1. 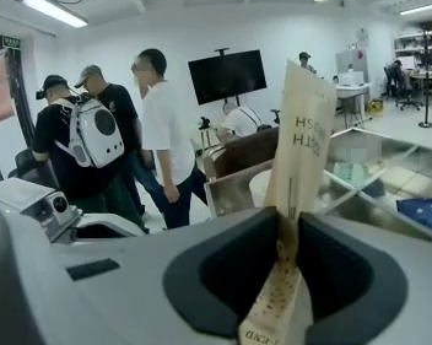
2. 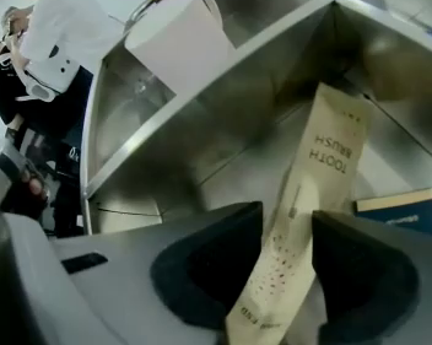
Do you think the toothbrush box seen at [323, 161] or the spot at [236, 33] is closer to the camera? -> The toothbrush box seen at [323, 161]
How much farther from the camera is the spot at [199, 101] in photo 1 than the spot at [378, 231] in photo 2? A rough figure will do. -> 2.9m
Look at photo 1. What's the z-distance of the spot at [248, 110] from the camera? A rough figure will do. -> 2.5m
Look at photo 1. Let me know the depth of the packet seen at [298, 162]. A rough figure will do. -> 0.1m
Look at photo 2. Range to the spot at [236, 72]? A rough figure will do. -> 0.1m
